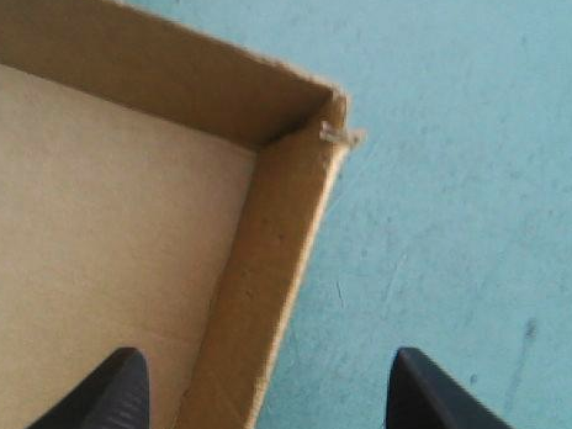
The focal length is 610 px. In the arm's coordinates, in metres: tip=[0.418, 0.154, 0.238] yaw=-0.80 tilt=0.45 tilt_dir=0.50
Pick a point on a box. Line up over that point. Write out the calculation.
Box: at (100, 179)
Where the gripper would land: (225, 338)
Error right in the picture ≈ -0.052 m
Error up in the picture ≈ 0.063 m
Picture right, in the arm's axes = (cos(yaw), sin(yaw)) = (cos(-0.80), sin(-0.80)) = (0.697, -0.717)
Picture up, in the arm's axes = (-sin(yaw), cos(yaw)) = (0.717, 0.697)
Move = error right × picture right + error up × picture up = -0.052 × (0.697, -0.717) + 0.063 × (0.717, 0.697) = (0.009, 0.081) m
Target = tip + move = (0.418, 0.154) + (0.009, 0.081) = (0.427, 0.235) m
Distance to move = √(0.009² + 0.081²) = 0.081 m
Lined up already (within 0.02 m)? 0.081 ≥ 0.02, so no
